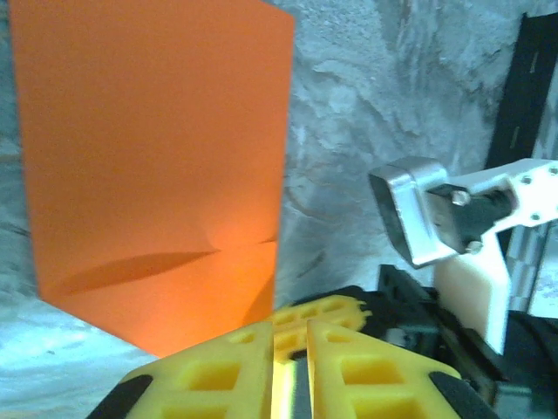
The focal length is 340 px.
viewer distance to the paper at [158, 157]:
0.123 m
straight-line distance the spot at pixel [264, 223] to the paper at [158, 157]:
0.060 m
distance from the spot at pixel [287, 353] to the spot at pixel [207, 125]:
0.096 m
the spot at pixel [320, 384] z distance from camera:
0.062 m
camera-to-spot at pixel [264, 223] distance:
0.163 m
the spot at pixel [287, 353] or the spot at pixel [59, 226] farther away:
the spot at pixel [287, 353]
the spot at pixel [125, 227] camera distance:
0.119 m
